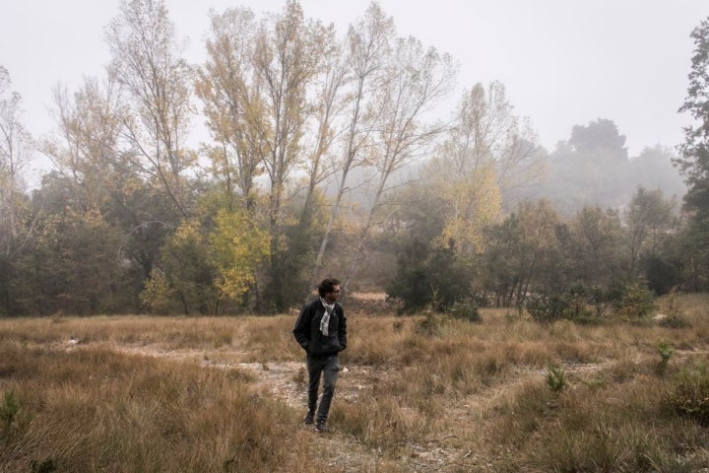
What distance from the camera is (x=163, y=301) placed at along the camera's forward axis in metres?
22.3

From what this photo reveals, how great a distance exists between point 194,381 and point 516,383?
211 inches

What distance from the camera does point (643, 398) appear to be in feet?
15.0

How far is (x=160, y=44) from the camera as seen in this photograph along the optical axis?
64.5 ft

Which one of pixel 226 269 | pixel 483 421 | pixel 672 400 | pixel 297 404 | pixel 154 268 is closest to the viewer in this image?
pixel 672 400

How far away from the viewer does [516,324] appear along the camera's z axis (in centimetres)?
1219

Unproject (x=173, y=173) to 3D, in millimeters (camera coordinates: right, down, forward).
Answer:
(-9698, -3356, 20656)

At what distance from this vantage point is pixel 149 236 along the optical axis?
2856 centimetres

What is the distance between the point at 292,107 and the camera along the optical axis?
65.9 ft

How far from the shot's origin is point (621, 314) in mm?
12656

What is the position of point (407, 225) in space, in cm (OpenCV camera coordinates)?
(571, -123, 4172)

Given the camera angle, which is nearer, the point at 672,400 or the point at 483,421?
the point at 672,400

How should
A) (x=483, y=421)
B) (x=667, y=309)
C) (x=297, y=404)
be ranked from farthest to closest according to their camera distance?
(x=667, y=309)
(x=297, y=404)
(x=483, y=421)

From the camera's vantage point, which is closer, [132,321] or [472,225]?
[132,321]

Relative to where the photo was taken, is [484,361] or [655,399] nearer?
[655,399]

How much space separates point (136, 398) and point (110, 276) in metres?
23.6

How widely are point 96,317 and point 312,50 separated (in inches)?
688

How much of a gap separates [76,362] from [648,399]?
947 centimetres

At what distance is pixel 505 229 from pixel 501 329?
16833mm

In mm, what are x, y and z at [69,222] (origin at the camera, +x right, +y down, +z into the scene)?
(-18945, -949, 25578)

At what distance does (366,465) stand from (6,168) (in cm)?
3087

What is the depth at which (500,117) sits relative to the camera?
2922 cm

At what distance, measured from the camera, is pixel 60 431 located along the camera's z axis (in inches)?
144
